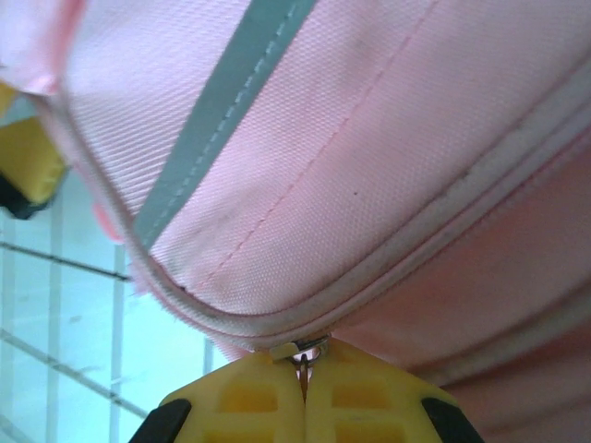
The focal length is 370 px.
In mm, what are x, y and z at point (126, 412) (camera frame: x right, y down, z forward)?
(-134, 148, 287)

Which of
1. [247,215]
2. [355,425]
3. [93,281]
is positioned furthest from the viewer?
[93,281]

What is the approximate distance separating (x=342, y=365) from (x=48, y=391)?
15.62 inches

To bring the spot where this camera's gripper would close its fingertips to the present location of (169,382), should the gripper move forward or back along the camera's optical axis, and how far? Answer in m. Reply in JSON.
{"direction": "forward", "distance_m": 0.166}

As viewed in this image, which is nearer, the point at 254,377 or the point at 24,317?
the point at 254,377

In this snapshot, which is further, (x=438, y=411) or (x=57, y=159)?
(x=57, y=159)

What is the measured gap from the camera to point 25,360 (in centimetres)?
37.6

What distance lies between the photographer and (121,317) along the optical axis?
11.34 inches

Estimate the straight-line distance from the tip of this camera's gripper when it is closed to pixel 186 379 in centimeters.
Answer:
18.9

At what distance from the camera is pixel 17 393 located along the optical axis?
0.388 metres

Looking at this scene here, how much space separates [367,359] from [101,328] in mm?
293

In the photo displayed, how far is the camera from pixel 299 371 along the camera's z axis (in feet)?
0.247

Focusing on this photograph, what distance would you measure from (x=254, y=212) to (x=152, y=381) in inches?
8.97

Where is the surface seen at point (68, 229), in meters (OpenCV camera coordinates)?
(-0.204, 0.004, 0.326)

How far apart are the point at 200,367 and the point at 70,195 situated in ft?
0.659

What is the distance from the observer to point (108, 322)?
0.975ft

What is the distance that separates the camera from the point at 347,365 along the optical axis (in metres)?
0.075

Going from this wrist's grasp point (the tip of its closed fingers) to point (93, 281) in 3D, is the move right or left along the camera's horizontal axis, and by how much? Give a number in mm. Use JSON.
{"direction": "left", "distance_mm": 173}

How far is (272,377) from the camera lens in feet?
0.235

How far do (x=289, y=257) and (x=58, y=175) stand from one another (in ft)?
0.791

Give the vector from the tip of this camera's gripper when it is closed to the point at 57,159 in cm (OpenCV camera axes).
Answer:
(-16.5, -8.0, 15.5)

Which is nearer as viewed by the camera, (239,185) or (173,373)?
(239,185)

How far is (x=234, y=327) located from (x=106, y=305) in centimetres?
25.2

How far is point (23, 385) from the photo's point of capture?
1.247ft

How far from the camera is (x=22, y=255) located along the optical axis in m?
0.375

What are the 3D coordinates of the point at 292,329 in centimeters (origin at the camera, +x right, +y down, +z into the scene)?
(-0.1, 2.5, 8.6)

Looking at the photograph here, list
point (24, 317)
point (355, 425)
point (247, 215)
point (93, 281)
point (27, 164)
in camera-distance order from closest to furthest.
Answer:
1. point (355, 425)
2. point (247, 215)
3. point (27, 164)
4. point (93, 281)
5. point (24, 317)
